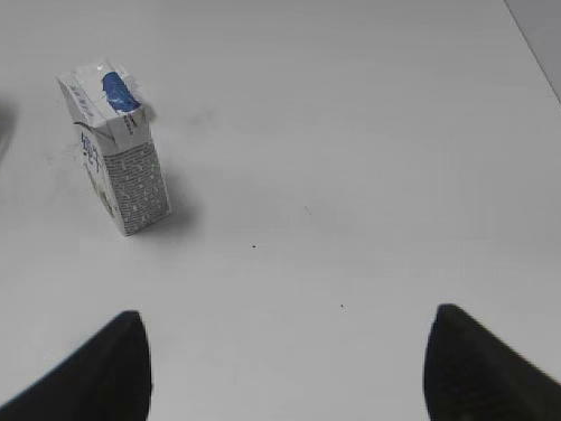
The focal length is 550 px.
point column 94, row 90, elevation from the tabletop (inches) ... 3.9
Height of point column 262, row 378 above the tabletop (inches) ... 0.0
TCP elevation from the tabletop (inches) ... 8.2
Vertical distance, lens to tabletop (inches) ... 12.5
